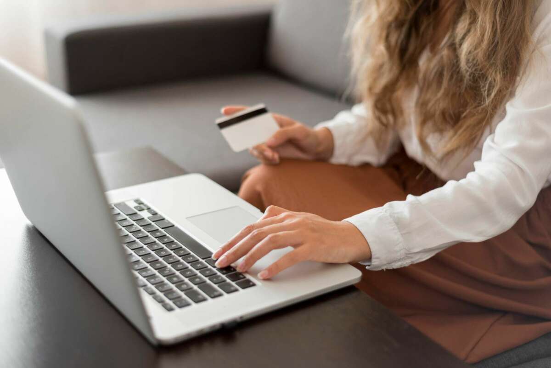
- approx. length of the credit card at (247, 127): 0.1 m
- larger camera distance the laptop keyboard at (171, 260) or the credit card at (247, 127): the credit card
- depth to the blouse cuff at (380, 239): 1.4 m
